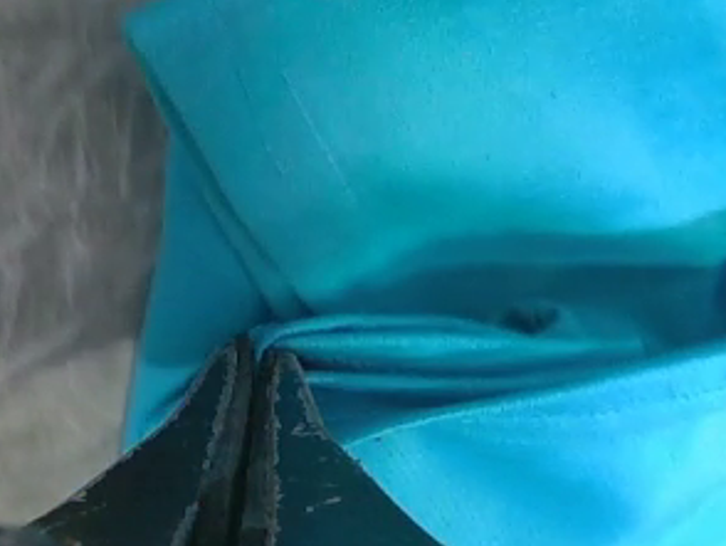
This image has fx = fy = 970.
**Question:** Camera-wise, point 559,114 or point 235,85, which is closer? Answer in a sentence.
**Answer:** Checking point 559,114 against point 235,85, the one with less depth is point 235,85.

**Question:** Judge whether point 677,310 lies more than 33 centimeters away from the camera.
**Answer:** no

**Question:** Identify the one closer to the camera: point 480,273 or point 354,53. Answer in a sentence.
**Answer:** Comparing point 480,273 with point 354,53, the nearer to the camera is point 354,53.

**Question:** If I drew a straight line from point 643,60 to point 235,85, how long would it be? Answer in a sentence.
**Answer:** The actual distance between point 643,60 and point 235,85 is close to 8.0 centimeters.

